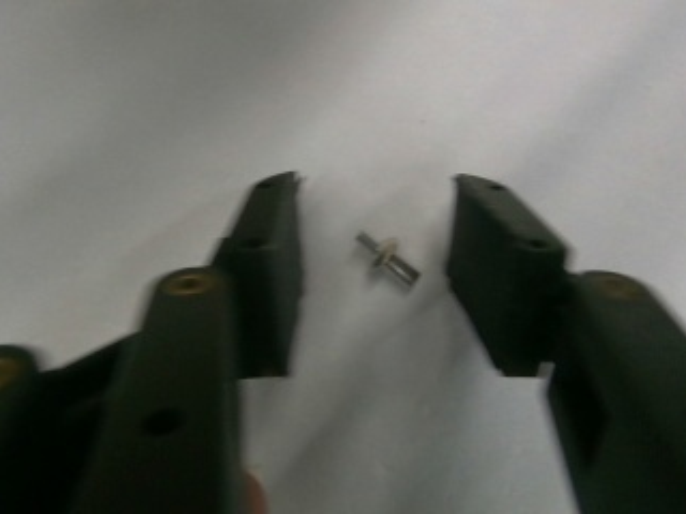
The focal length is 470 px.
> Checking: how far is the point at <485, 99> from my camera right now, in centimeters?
11.7 cm.
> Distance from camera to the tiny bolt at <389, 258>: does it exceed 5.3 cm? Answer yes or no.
Yes.
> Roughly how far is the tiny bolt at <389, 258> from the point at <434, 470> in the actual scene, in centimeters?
4.9 cm.
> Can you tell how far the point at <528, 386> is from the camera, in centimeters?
10.8 cm.
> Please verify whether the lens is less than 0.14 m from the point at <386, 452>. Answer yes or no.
Yes.
